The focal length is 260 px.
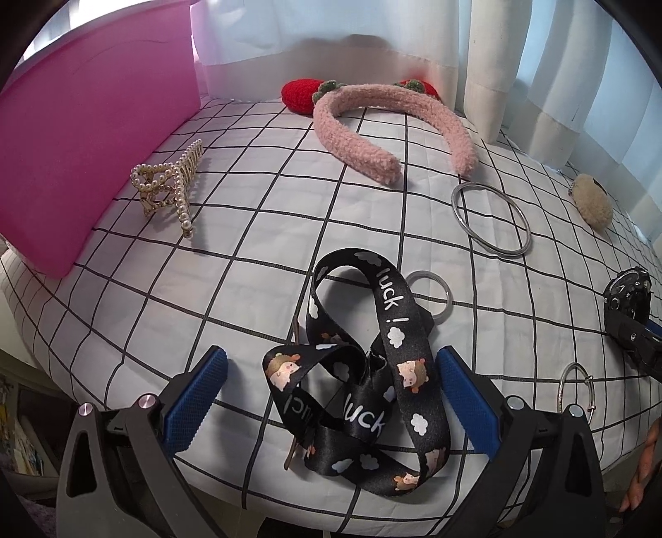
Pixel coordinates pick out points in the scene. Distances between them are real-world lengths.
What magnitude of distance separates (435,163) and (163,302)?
228 millimetres

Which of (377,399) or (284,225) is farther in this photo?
(284,225)

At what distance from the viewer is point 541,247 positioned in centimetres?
14.8

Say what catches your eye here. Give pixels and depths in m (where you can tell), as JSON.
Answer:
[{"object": "thin hoop", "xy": [573, 385]}, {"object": "small clear ring", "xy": [430, 294]}, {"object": "large silver bangle", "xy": [490, 219]}, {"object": "pink box", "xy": [91, 137]}, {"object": "pink fuzzy headband", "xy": [372, 124], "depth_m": 0.224}]

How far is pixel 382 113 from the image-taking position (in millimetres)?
240

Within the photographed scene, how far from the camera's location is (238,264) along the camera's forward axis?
5.44 inches

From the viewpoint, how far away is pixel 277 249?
143 mm

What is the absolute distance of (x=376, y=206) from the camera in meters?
0.161

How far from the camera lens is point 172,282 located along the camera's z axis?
0.132m

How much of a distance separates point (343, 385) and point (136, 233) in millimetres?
185

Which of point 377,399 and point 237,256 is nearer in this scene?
point 377,399

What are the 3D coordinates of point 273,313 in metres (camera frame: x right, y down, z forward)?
(-0.029, 0.018, 0.123)

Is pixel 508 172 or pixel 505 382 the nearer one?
pixel 505 382

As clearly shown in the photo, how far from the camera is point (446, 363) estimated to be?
0.097 m

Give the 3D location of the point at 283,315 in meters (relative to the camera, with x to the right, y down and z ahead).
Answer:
(-0.024, 0.019, 0.123)

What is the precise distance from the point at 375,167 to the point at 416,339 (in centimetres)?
11.9

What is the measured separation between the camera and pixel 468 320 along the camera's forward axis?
0.397ft

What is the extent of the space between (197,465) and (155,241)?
147 millimetres
